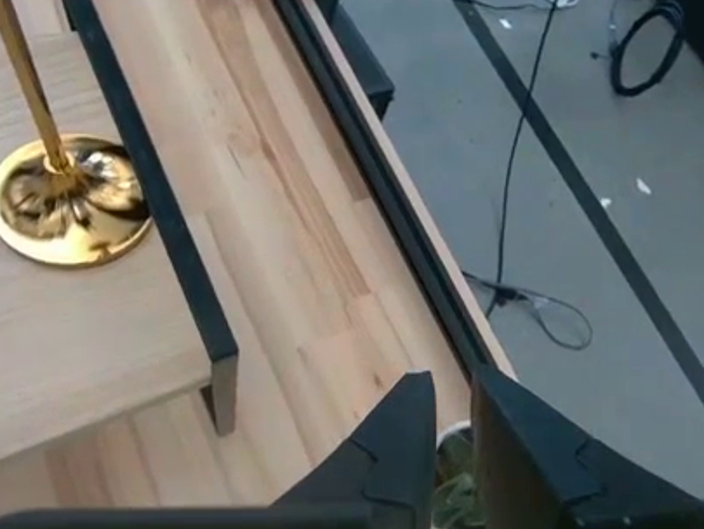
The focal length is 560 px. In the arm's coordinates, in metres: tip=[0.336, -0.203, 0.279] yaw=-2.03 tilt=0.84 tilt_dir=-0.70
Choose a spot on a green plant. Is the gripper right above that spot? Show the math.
Green plant: at (459, 507)
Where the gripper would land: (335, 481)
Gap right in the image ≈ 0.083 m
Gap up in the image ≈ -0.003 m
Image right, in the arm's axes = (cos(yaw), sin(yaw)) = (cos(-2.03), sin(-2.03)) = (-0.443, -0.896)
Image up, in the arm's axes = (-sin(yaw), cos(yaw)) = (0.896, -0.443)
Move = gap right · image right + gap up · image up = 0.083 · (-0.443, -0.896) + (-0.003) · (0.896, -0.443) = (-0.039, -0.073) m
Target = tip + move = (0.336, -0.203) + (-0.039, -0.073) = (0.297, -0.276) m
Length of the move = √((-0.039)² + (-0.073)²) = 0.083 m
Lined up (within 0.02 m)? 0.083 ≥ 0.02, so no
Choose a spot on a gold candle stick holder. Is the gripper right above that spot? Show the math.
Gold candle stick holder: at (65, 195)
Where the gripper would land: (335, 481)
Gap right in the image ≈ -0.124 m
Gap up in the image ≈ 0.106 m
Image right, in the arm's axes = (cos(yaw), sin(yaw)) = (cos(-2.03), sin(-2.03)) = (-0.443, -0.896)
Image up, in the arm's axes = (-sin(yaw), cos(yaw)) = (0.896, -0.443)
Move = gap right · image right + gap up · image up = -0.124 · (-0.443, -0.896) + 0.106 · (0.896, -0.443) = (0.150, 0.064) m
Target = tip + move = (0.336, -0.203) + (0.150, 0.064) = (0.486, -0.139) m
Length of the move = √(0.150² + 0.064²) = 0.163 m
Lined up (within 0.02 m)? 0.163 ≥ 0.02, so no
